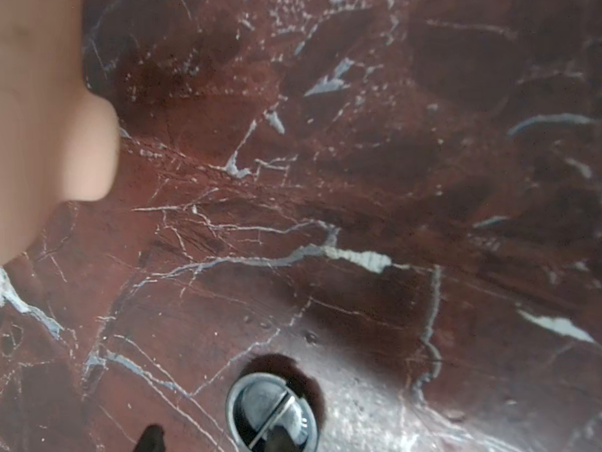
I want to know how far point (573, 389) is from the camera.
About 4.8 in.
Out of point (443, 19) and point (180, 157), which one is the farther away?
Point (180, 157).
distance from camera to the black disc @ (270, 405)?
About 5.6 in.
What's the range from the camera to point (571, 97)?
About 4.6 in.
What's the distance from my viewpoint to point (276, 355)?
About 5.5 in.
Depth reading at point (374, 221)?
About 5.1 in.
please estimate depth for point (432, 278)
About 5.0 in.
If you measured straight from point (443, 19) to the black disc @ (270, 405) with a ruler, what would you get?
About 5.2 in.
